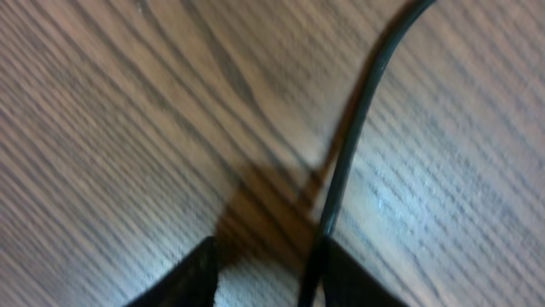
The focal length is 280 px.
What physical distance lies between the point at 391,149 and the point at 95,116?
0.104 m

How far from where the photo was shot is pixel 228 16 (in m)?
0.093

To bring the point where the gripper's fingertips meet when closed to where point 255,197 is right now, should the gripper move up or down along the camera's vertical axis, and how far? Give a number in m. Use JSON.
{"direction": "up", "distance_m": 0.018}

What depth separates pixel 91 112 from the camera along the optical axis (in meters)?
0.097

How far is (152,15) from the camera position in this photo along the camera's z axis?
0.308ft

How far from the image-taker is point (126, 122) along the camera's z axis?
9.7 centimetres

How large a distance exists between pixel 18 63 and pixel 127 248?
7.6 cm

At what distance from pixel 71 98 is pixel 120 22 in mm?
32

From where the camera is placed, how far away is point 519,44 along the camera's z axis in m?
0.092

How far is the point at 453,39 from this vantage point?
9.3 cm

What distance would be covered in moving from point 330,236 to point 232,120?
5.3cm

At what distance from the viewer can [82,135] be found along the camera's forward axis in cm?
9.8

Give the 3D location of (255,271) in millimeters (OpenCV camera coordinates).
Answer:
(-6, 43, 100)

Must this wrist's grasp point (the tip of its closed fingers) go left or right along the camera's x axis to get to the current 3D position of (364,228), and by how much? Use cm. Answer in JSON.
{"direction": "right", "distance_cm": 3.4}

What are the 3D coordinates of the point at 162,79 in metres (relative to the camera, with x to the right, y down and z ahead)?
(-0.039, -0.026, 0.096)

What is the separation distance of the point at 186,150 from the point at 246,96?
2.8cm

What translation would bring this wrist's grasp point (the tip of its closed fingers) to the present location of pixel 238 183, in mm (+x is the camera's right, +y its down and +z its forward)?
(-11, -23, 3)

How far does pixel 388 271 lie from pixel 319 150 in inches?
2.00

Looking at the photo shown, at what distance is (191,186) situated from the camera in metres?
0.099

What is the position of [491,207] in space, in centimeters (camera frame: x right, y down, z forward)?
(7.7, 1.9, 9.7)

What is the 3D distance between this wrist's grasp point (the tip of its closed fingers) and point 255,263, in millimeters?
9

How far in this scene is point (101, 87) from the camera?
0.096 meters
